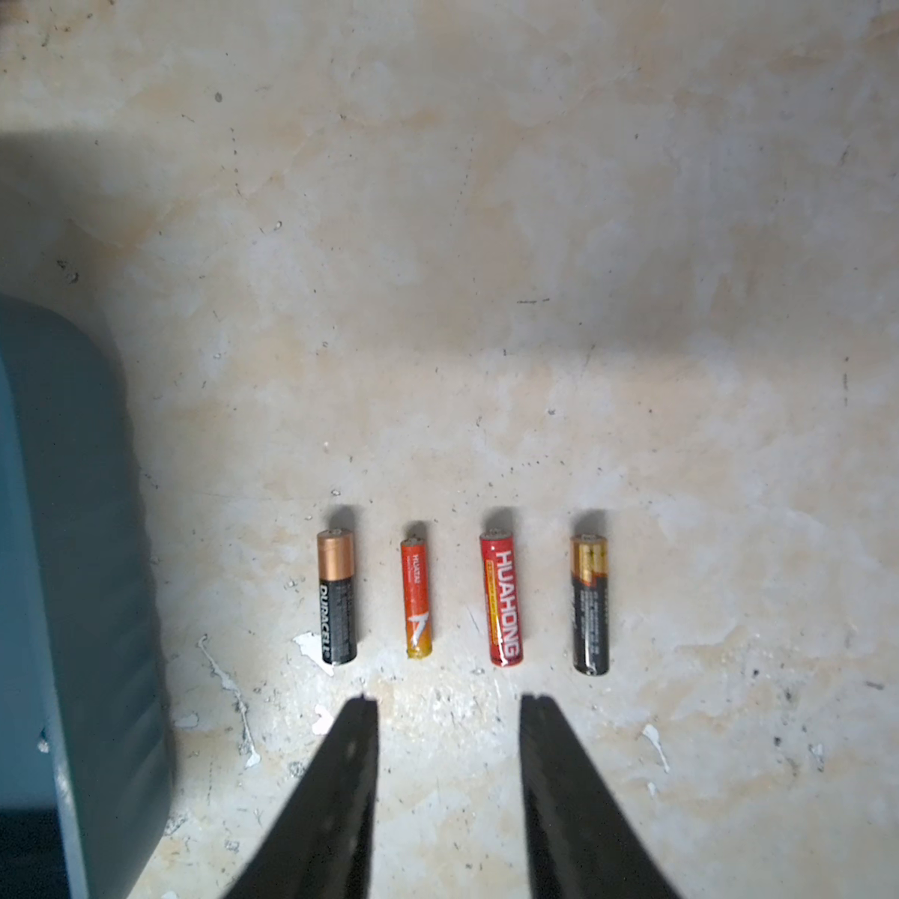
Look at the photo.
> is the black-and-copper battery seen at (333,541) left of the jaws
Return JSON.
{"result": true}
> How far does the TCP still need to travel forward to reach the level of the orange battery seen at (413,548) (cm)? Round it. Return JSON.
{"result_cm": 10}
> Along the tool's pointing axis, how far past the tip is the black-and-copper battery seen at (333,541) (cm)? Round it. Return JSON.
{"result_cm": 10}
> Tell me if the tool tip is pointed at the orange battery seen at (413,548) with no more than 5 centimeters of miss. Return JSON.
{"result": true}
